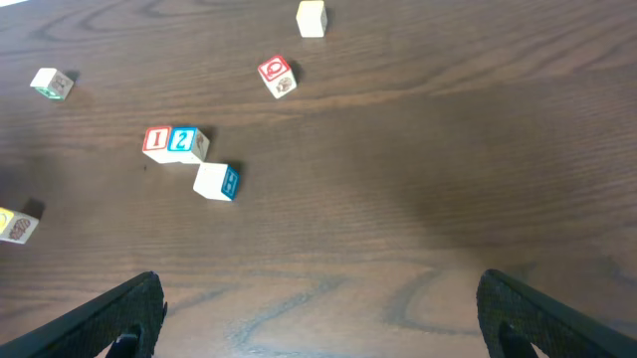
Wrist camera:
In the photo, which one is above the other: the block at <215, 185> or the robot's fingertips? The block at <215, 185>
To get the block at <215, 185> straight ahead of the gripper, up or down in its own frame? down
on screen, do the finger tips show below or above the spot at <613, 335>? Above
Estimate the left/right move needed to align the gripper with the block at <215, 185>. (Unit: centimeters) 9.9 to the left
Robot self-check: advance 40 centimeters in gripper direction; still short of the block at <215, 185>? No
